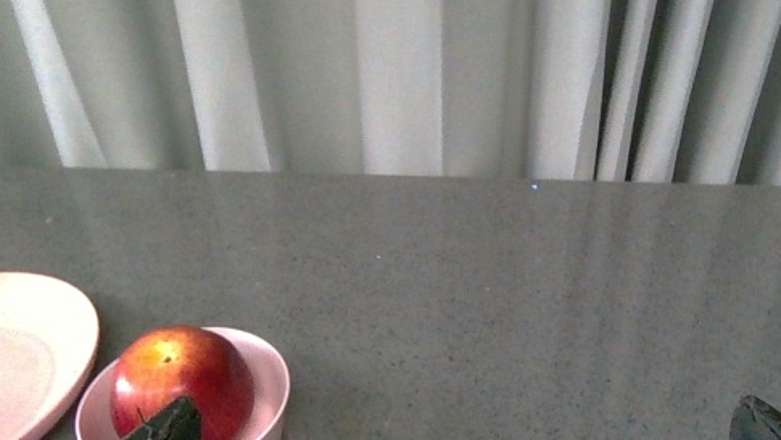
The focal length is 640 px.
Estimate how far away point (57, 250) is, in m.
0.589
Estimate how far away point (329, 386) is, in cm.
43.7
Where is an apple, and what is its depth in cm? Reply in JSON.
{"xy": [181, 360], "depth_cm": 34.0}
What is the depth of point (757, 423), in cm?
9.4
